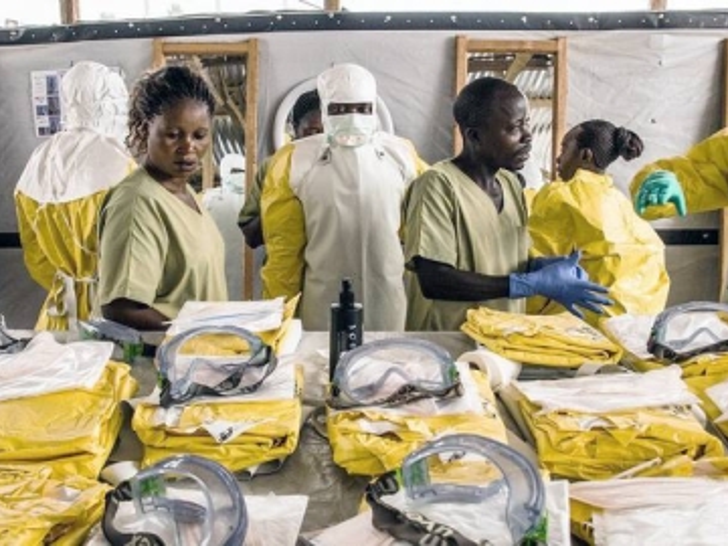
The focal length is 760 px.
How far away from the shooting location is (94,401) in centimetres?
139

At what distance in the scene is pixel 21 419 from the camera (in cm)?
129

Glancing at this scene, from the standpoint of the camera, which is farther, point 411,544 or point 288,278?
point 288,278

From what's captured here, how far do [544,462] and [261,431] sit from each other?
18.4 inches

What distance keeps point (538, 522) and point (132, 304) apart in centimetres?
130

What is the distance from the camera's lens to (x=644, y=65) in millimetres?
4218

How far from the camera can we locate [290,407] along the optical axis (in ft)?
4.45

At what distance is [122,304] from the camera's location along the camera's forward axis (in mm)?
1934

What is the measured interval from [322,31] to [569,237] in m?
2.18

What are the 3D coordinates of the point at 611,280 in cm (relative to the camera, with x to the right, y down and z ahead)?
(79, 2, 249)

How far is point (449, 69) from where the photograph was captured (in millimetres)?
4160

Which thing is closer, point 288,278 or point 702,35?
point 288,278

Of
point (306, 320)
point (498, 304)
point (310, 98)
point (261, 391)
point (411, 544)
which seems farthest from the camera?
point (310, 98)

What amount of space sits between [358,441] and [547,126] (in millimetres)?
3588

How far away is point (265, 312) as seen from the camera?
1.79 metres

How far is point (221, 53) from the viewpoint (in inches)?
161

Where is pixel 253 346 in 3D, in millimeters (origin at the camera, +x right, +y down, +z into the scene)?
(-222, 148, 1512)

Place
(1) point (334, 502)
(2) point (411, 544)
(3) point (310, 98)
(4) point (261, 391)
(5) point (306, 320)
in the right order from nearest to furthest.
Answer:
(2) point (411, 544), (1) point (334, 502), (4) point (261, 391), (5) point (306, 320), (3) point (310, 98)

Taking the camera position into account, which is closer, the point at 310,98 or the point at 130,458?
the point at 130,458

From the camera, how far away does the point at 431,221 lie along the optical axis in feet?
7.67

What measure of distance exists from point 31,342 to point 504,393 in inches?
42.3

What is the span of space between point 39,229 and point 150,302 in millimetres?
1186

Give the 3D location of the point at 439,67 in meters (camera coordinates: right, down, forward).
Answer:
(0.41, -1.11, 4.16)
